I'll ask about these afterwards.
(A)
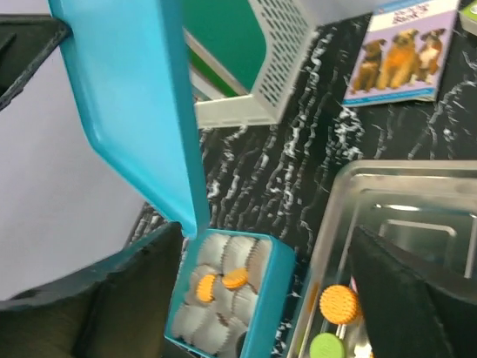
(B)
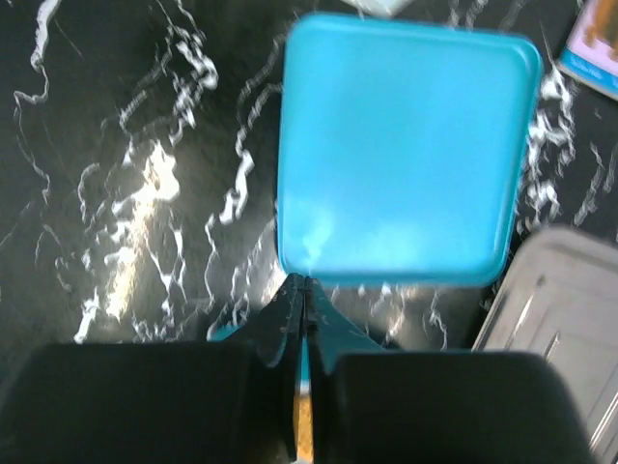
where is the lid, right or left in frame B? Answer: right
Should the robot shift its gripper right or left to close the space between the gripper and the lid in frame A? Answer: left
